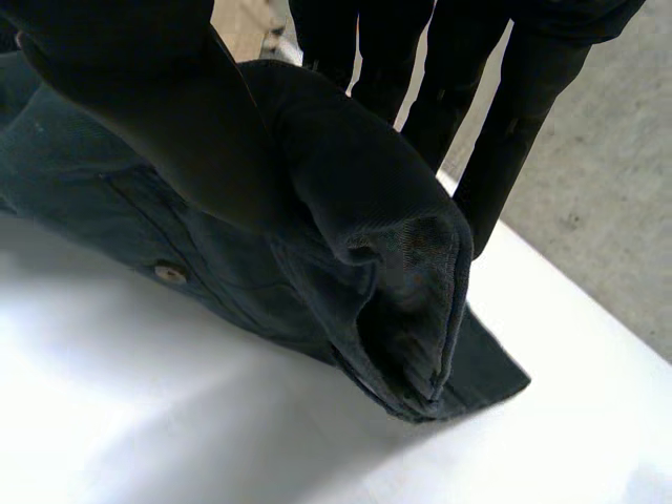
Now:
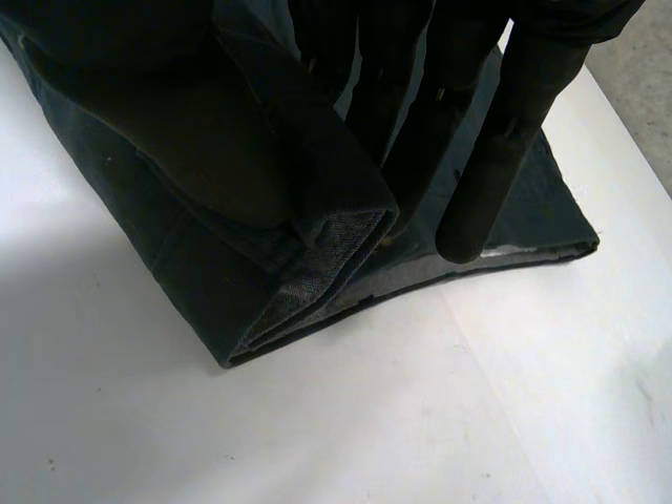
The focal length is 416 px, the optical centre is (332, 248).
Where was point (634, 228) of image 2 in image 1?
[567, 351]
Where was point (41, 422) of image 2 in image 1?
out of view
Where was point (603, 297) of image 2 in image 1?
[554, 446]
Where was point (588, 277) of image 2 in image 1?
[534, 431]
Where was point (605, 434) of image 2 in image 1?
out of view
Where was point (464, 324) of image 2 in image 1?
out of view
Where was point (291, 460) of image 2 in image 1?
out of view
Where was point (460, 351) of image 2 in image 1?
out of view
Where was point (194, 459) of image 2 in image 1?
out of view
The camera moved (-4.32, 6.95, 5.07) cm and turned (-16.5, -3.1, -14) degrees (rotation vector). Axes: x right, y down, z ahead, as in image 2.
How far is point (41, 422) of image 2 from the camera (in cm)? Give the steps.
In image 1: out of view, so can't triangulate
Estimated depth: about 12.2 cm
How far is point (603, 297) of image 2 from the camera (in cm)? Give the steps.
In image 1: (554, 446)
Lens distortion: small
With the camera's turn undone = (554, 446) rotated by (16.5, 3.1, 14) degrees = (522, 363)
Parallax in x = 522 - 603 = -81 px
Pixels from centre = 522 - 332 = 190 px
Depth = (focal length * move right - pixels from centre * move ahead) / parallax = (416 * (-4.32) - 190 * 5.07) / (-81) = (-1797.12 - 963.3) / (-81) = -2760.42 / (-81) = 34.1 cm
